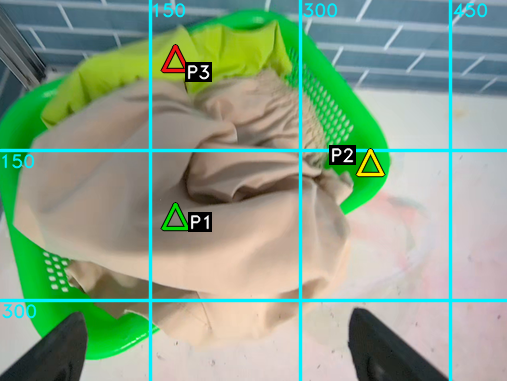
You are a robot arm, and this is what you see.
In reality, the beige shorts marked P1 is 30.4 centimeters wide.
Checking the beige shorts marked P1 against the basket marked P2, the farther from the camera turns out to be the basket.
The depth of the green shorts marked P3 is 31.3 centimeters.
